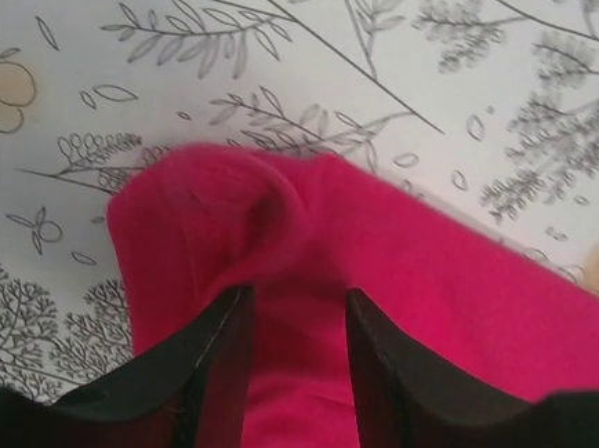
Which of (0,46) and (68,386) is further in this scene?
(68,386)

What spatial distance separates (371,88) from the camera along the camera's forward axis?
135 mm

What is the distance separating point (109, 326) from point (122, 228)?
34 millimetres

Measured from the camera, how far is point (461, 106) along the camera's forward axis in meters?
0.142

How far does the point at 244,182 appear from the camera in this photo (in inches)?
5.23

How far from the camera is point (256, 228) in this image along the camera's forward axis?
14.1 cm

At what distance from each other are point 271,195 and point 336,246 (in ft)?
0.084

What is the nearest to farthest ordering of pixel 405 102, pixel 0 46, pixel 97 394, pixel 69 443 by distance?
pixel 69 443
pixel 97 394
pixel 0 46
pixel 405 102

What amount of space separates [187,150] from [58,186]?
0.106 feet

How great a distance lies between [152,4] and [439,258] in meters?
0.101

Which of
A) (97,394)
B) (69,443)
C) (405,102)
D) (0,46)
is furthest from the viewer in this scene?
(405,102)

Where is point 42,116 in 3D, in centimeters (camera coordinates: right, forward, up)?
(-5.9, 12.3, 2.5)

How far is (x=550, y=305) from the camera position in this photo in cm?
17.4

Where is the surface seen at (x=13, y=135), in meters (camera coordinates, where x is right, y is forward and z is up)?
(-0.066, 0.124, 0.020)

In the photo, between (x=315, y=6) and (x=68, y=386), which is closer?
(x=315, y=6)

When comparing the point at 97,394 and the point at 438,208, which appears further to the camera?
the point at 438,208

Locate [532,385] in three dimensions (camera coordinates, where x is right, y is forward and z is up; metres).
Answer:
(0.082, 0.188, -0.057)

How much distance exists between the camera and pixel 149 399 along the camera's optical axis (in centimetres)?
7.3

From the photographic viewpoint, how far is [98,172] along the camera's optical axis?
0.131 m

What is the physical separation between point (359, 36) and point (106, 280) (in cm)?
9.0

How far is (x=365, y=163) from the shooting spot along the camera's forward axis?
14.4 centimetres

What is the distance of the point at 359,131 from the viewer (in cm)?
14.0

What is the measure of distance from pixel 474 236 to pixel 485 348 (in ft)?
0.138
